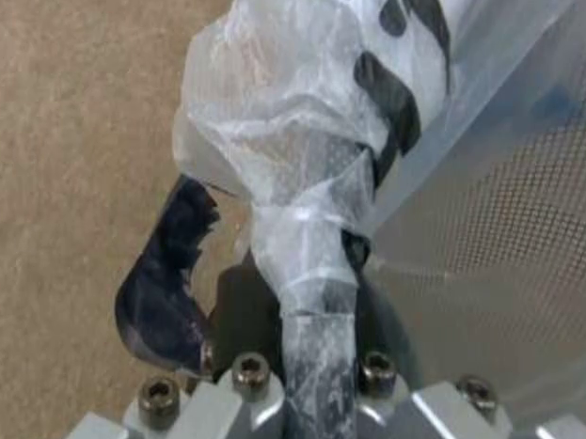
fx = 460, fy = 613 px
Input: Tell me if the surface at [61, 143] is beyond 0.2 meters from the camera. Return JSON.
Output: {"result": true}
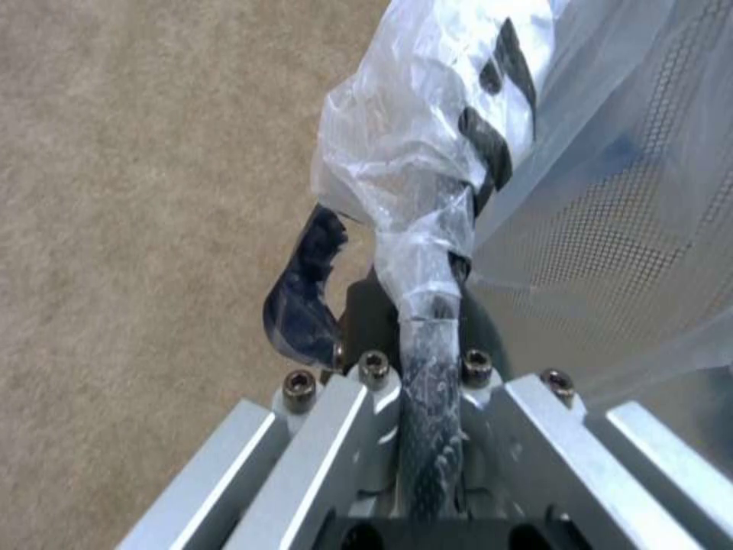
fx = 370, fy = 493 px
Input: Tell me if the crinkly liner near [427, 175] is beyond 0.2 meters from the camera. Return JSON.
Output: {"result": false}
